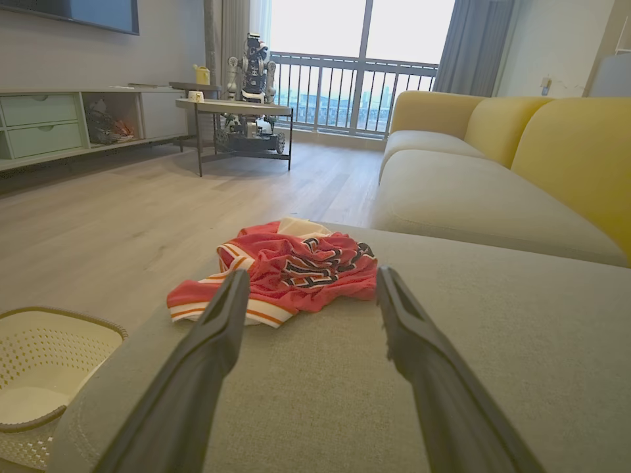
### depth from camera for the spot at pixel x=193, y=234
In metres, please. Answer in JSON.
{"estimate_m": 1.368}

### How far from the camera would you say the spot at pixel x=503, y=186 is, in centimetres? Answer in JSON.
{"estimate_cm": 103.7}

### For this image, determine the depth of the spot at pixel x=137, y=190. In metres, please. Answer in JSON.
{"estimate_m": 1.825}

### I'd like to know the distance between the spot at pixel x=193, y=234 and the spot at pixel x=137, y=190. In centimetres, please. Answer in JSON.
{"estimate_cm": 72.2}

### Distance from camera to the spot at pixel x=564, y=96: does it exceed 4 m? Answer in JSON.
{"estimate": false}

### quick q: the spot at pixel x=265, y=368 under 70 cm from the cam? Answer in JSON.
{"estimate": true}

